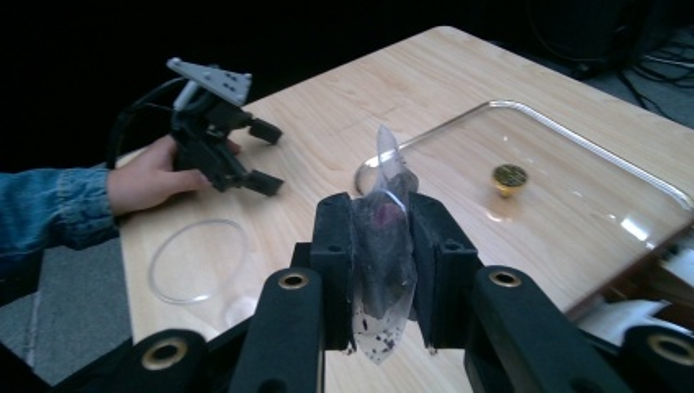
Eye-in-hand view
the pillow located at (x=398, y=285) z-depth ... Not found
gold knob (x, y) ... (x=509, y=176)
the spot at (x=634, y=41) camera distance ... 1.44 m
